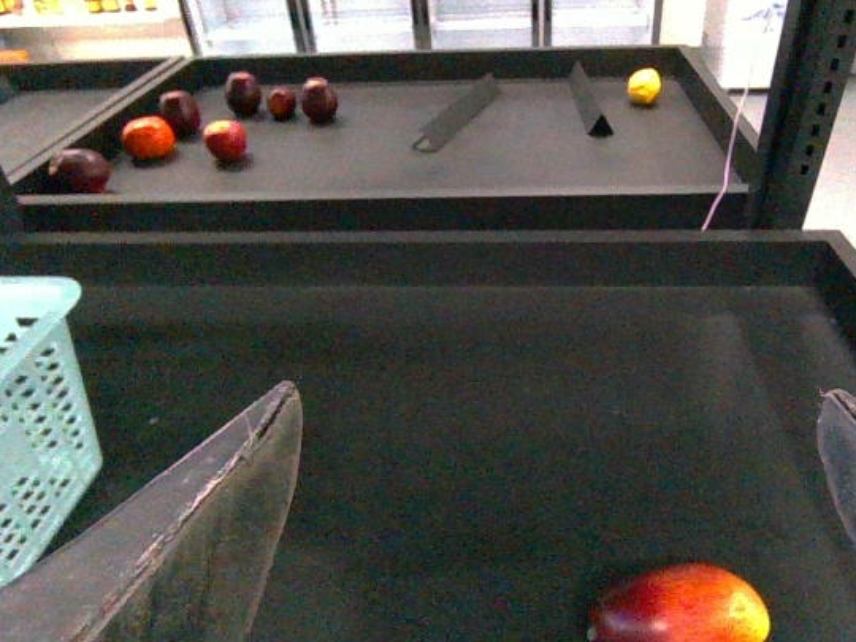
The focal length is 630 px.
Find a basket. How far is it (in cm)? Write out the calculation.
Location: (51, 458)
Edges: (50, 278), (50, 541)
Apparent size = 541 - 278 = 263 px
Real size ≈ 21.2 cm
Distance from the camera = focal length * real size / apparent size = 630 * 21.2 / 263 = 50.8 cm
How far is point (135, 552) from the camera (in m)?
0.064
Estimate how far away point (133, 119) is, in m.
1.183
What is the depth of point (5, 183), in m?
0.819
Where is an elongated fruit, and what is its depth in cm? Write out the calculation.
Location: (695, 601)
Edges: (599, 602), (761, 602)
Apparent size = 761 - 599 = 162 px
Real size ≈ 10.9 cm
Distance from the camera = focal length * real size / apparent size = 630 * 10.9 / 162 = 42.4 cm
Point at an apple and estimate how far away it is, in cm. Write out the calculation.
Location: (224, 135)
Edges: (205, 141), (246, 141)
Apparent size = 246 - 205 = 41 px
Real size ≈ 6.8 cm
Distance from the camera = focal length * real size / apparent size = 630 * 6.8 / 41 = 104.5 cm
